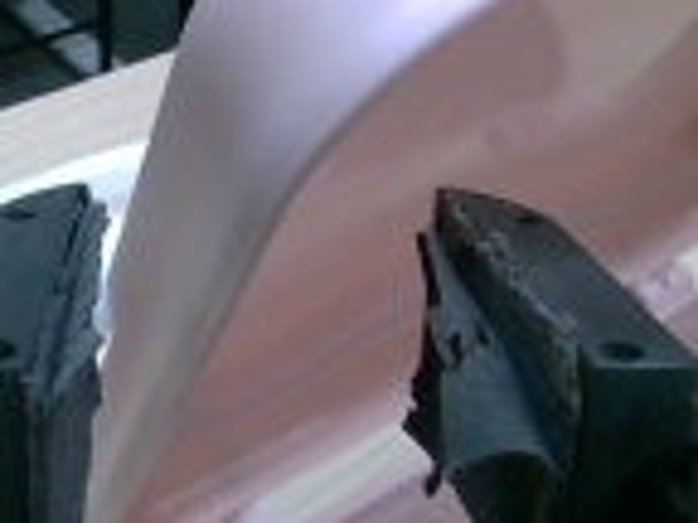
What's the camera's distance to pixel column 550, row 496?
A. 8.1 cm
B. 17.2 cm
A

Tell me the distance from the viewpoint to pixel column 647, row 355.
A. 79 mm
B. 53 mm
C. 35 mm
A

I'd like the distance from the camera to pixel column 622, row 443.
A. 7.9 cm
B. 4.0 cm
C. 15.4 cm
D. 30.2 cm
A

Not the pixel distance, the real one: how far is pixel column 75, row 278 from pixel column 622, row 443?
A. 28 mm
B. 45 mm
B

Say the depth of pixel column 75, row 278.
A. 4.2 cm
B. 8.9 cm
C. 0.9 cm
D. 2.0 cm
B

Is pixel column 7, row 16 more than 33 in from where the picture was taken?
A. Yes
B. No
A

